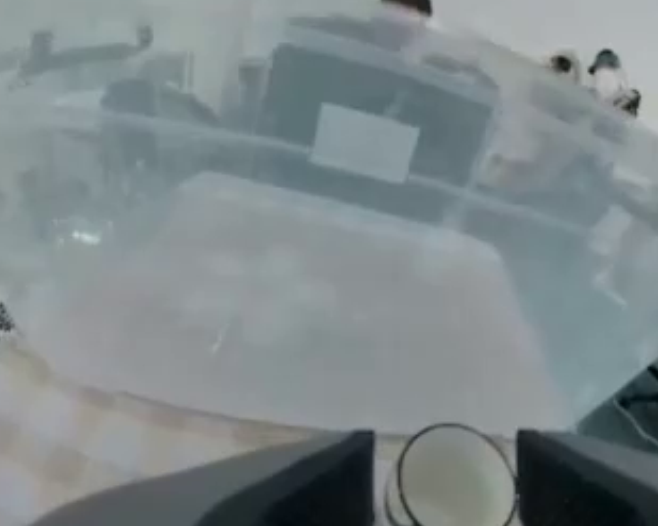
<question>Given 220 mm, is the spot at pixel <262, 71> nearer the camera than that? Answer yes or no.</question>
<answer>No</answer>
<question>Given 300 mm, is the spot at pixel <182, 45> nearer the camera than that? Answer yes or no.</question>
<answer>No</answer>
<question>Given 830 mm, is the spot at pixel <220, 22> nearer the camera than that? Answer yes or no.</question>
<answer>Yes</answer>
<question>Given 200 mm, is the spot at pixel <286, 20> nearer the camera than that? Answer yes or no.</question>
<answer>No</answer>
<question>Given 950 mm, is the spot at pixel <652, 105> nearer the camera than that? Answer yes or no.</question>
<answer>No</answer>
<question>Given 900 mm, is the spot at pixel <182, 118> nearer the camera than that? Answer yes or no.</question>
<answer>Yes</answer>
